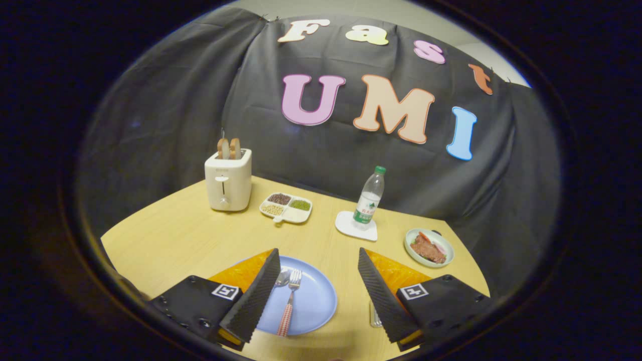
**Not the pixel distance, the real one: how far is the blue plate at [313, 300] from the fork at [289, 300]?**
4.3 centimetres or so.

**Depth of the toaster at [228, 182] from the viewer?**
It's roughly 39.3 centimetres from the lens.

**Between the blue plate at [313, 300] and the spot at pixel [189, 186], which is further from where the shot was taken?**
The spot at pixel [189, 186] is farther.

**Is distance camera to the fork at [289, 300] smaller than 13 centimetres? Answer yes or no.**
no

**Range to the spot at pixel [336, 88]?**
It's 58.5 centimetres away.

